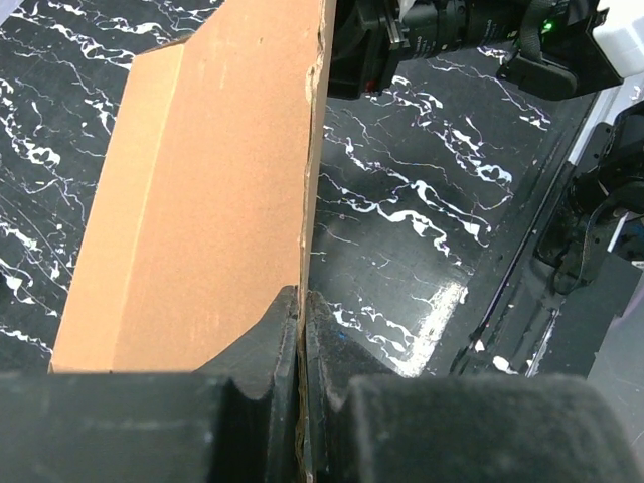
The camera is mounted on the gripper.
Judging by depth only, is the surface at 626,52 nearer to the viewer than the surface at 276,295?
No.
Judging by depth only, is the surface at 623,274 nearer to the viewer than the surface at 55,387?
No.
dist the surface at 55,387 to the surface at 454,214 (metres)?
~0.522 metres.
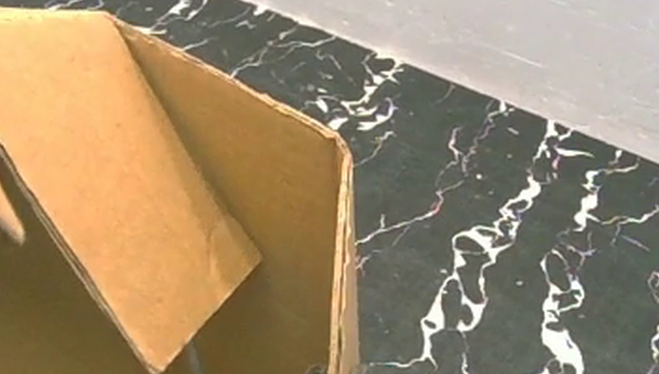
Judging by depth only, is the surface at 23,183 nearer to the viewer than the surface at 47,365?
Yes.
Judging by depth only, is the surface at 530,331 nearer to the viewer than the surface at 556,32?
Yes.
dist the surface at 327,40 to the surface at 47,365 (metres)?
~0.371 metres.
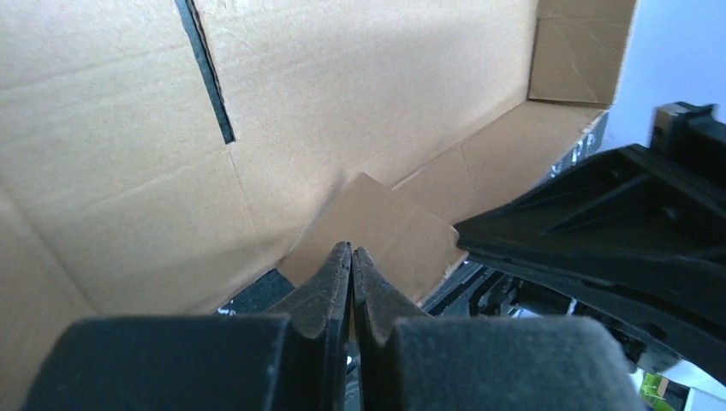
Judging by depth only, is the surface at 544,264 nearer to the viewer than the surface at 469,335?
No.
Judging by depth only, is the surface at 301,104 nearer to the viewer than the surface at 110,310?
No.
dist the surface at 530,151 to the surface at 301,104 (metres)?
~0.150 metres.
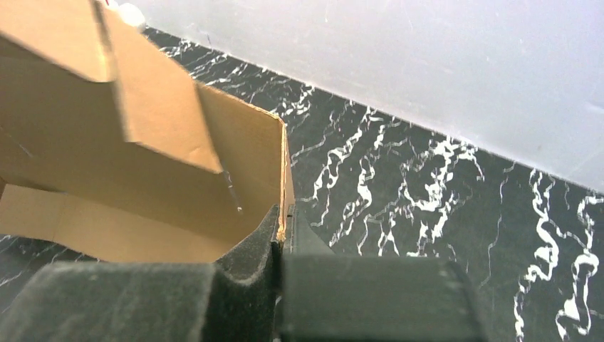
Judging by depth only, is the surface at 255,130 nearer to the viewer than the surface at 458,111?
Yes.
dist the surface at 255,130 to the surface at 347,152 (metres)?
~0.286 metres.
